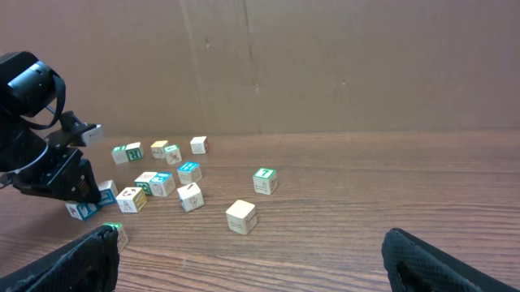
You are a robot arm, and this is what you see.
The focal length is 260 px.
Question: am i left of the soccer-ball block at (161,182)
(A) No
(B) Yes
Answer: (A)

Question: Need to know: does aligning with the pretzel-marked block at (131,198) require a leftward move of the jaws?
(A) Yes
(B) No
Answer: (A)

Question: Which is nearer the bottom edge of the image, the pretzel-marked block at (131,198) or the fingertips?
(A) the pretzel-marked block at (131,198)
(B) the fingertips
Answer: (B)

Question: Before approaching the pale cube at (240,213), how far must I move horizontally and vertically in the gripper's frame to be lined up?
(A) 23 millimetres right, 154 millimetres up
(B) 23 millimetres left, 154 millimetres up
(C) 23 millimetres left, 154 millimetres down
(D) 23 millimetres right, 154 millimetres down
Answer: (C)

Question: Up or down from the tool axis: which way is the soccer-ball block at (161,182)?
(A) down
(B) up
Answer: (A)

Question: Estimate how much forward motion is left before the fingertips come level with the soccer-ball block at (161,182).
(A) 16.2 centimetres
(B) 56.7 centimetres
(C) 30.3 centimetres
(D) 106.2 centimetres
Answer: (C)

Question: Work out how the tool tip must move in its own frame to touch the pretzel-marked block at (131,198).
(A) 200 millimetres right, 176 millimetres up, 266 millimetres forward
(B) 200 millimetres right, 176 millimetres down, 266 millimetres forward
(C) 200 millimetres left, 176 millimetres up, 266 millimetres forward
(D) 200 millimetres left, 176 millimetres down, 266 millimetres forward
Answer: (D)

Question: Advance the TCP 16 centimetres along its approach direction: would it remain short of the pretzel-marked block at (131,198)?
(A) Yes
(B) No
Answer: (A)

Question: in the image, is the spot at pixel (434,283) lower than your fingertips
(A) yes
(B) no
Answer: (A)

